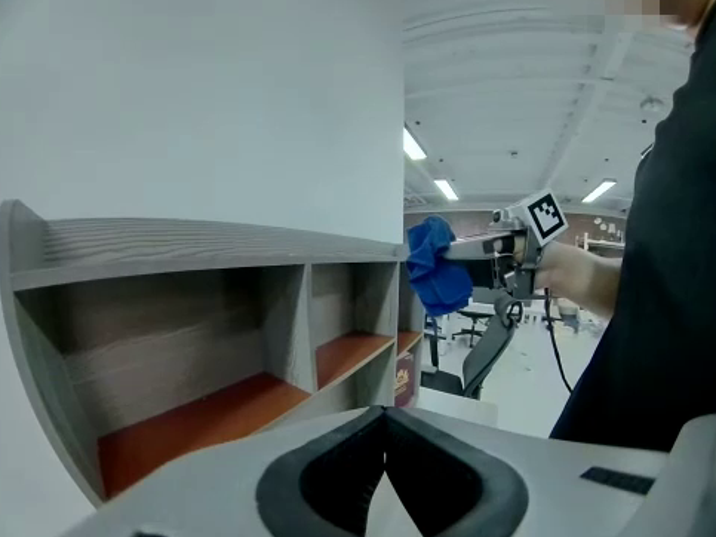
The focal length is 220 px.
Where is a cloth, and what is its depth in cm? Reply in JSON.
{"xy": [442, 284], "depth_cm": 32.8}
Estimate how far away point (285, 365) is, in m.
0.353
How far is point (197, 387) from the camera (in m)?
0.273
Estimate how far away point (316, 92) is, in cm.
40.5
